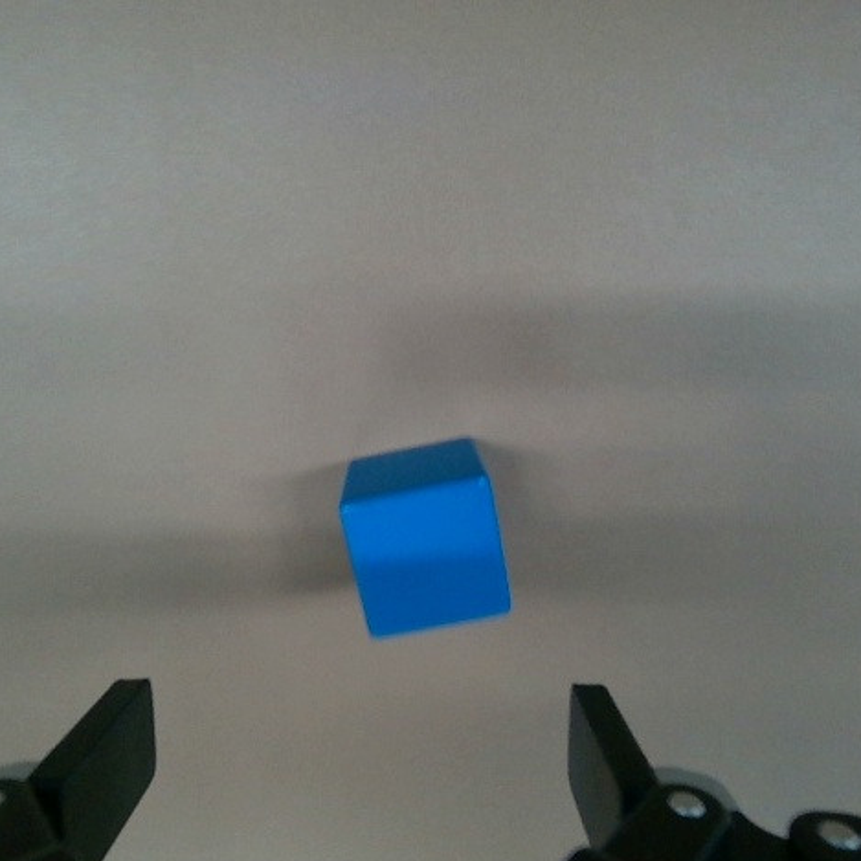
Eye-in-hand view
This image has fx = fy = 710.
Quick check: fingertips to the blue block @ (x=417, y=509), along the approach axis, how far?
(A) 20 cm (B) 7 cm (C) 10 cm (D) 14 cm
(B)
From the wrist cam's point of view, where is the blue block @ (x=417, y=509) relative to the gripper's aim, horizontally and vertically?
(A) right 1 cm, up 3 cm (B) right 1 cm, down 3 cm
(A)
